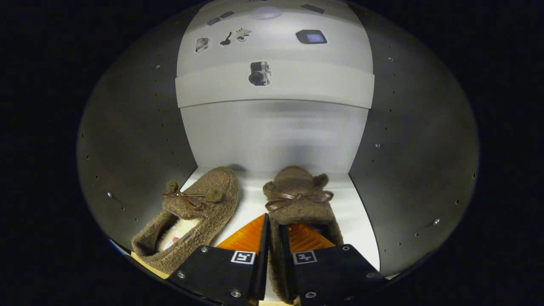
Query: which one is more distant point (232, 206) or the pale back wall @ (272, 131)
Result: That would be the pale back wall @ (272, 131).
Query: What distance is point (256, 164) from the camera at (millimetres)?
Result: 262 millimetres from the camera.
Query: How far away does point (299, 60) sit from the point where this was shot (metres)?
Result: It's 0.150 metres away.
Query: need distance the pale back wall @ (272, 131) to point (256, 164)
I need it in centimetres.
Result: Close to 8.1 centimetres.
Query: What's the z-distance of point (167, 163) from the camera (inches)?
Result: Approximately 7.4 inches.
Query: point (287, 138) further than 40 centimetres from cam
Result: no
